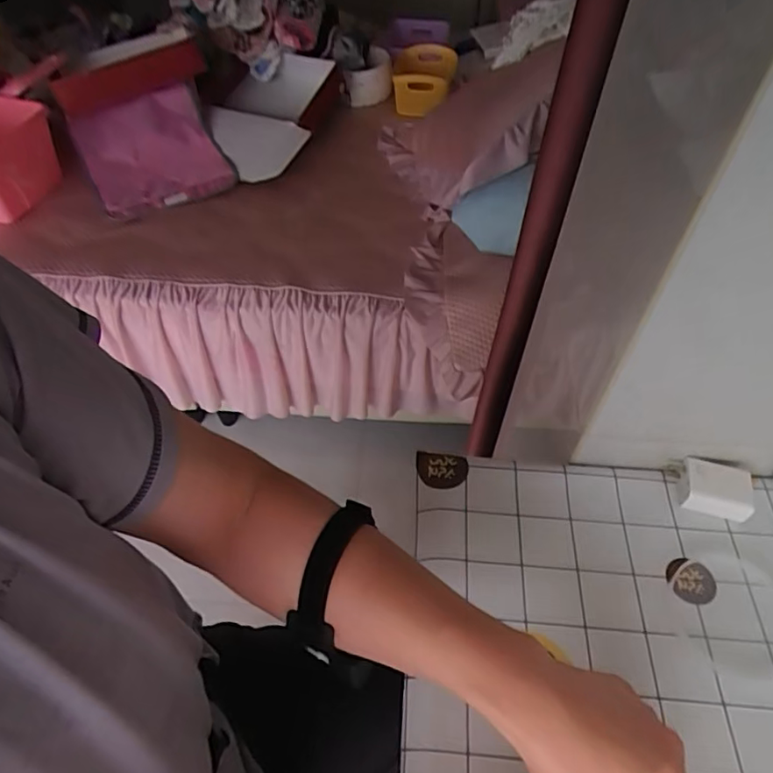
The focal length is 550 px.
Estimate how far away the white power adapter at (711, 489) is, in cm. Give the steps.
Endpoints: (677, 483), (753, 500)
Actual span ~ 7.4 cm
Span in pixels = sqrt((753 - 677)**2 + (500 - 483)**2) = 78 px
Distance from the camera = focal length * actual span / span in pixels = 550 * 7.4 / 78 = 52.2 cm
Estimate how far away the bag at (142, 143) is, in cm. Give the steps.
Endpoints: (87, 173), (212, 136)
Actual span ~ 29.3 cm
Span in pixels = sqrt((212 - 87)**2 + (173 - 136)**2) = 130 px
Distance from the camera = focal length * actual span / span in pixels = 550 * 29.3 / 130 = 124.0 cm
